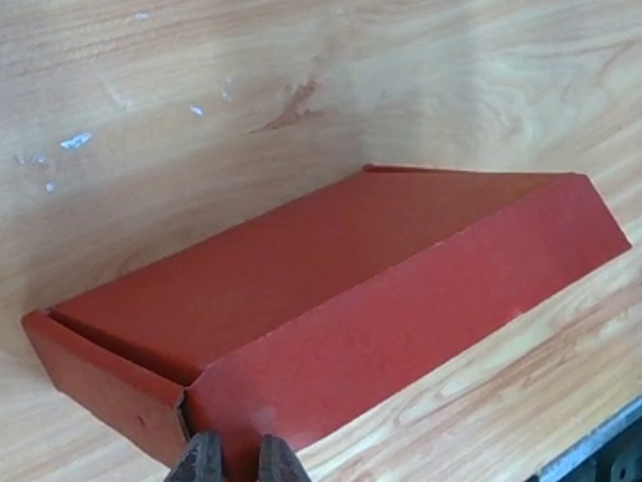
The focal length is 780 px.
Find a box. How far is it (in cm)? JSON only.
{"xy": [276, 328], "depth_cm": 15.3}
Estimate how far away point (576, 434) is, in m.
0.395
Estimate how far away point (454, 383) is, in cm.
32.4
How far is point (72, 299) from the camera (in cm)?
21.0
